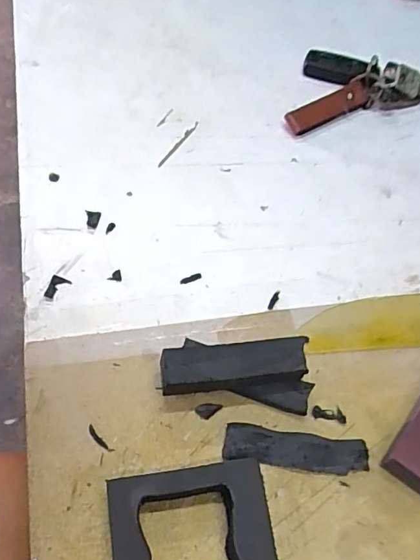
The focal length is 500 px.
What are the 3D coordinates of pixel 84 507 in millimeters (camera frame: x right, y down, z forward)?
(-68, 123, 255)

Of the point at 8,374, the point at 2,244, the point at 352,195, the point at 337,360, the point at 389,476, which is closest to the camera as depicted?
the point at 389,476

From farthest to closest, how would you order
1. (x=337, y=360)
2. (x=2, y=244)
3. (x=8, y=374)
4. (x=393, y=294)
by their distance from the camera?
1. (x=2, y=244)
2. (x=8, y=374)
3. (x=393, y=294)
4. (x=337, y=360)

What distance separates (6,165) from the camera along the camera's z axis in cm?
133.5

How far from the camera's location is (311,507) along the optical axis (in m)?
0.27

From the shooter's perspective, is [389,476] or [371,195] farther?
[371,195]

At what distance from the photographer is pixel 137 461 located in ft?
0.90

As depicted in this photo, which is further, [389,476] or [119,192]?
[119,192]

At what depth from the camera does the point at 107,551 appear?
0.801 ft

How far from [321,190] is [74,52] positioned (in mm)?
262

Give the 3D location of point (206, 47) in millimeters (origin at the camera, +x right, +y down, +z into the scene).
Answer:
(-5, -215, 493)

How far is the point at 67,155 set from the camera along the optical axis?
407 mm

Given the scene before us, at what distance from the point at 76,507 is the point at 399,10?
0.57 meters

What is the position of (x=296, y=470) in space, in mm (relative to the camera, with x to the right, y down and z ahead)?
(49, 109, 280)

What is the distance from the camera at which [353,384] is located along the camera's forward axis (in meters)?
0.32

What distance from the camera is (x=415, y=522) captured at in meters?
0.27

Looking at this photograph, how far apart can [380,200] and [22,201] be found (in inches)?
10.88

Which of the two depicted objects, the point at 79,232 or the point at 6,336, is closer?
the point at 79,232

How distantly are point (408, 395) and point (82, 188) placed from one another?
27.5cm

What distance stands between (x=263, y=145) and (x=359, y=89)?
4.06 inches

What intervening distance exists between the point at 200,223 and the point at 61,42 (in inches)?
9.67

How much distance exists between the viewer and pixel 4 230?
1216 millimetres

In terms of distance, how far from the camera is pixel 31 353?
305 millimetres
